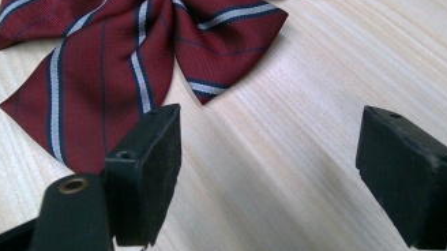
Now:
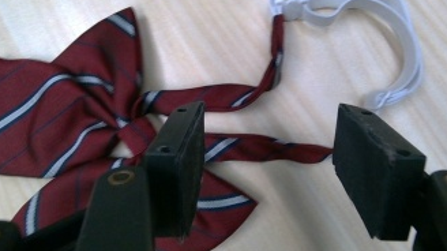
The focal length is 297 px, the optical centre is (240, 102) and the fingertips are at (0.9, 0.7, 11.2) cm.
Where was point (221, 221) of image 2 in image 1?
[255, 29]
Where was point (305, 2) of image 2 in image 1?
out of view
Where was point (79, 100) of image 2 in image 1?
out of view
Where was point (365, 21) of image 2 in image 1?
out of view
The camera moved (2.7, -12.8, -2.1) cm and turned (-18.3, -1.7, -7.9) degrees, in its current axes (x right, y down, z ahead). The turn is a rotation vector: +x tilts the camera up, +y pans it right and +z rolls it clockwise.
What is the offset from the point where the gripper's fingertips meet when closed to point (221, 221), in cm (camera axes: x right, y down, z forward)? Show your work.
Same point in image 1: (255, 29)
Lens distortion: small
Without the rotation = (255, 29) rotated by (18.3, 1.7, 7.9) degrees = (285, -80)
Disparity in y = -80 - 221 = -301 px
Pixels from centre = -80 - 102 = -182 px
Depth = (focal length · move down - pixels from centre · move ahead) / disparity = (297 · (-12.8) - (-182) · (-2.1)) / (-301) = (-3801.6 - 382.2) / (-301) = -4183.8 / (-301) = 13.9 cm
Right of the camera = (x - centre x) · depth / focal length = (221 - 240) · 13.9 / 297 = -0.9 cm
Down from the camera = (y - centre y) · depth / focal length = (221 - 102) · 13.9 / 297 = 5.6 cm
Offset = (right, down, depth) - fingertips = (-0.9, 5.6, 13.9) - (0.9, 0.7, 11.2) = (-1.8, 4.9, 2.7) cm
If I closed now, would that point be between the fingertips? no
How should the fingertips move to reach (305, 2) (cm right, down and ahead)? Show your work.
Same point in image 1: out of view, so can't triangulate
Depth ≈ 14.9 cm
Right of the camera = (x - centre x) · depth / focal length = (305 - 240) · 14.9 / 297 = 3.3 cm
Down from the camera = (y - centre y) · depth / focal length = (2 - 102) · 14.9 / 297 = -5.0 cm
Offset = (right, down, depth) - fingertips = (3.3, -5.0, 14.9) - (0.9, 0.7, 11.2) = (2.4, -5.7, 3.7) cm
If I closed now, would that point be between the fingertips? no
